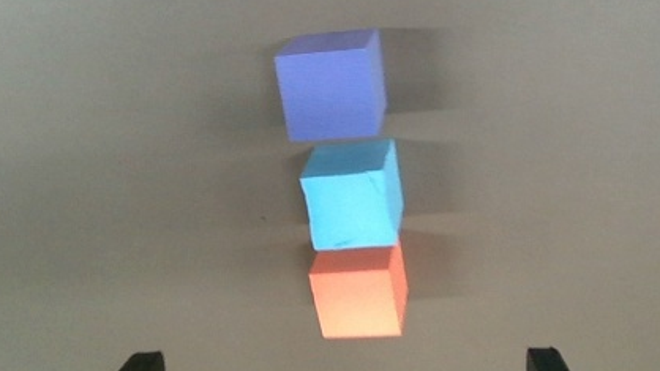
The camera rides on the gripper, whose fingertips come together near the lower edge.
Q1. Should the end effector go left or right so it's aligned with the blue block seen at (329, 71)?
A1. left

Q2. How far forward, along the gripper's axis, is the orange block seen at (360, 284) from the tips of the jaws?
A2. approx. 28.5 cm

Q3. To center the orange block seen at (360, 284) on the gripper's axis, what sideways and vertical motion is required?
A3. left 0.7 cm and down 8.4 cm

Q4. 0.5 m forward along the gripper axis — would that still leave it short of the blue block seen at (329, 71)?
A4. no

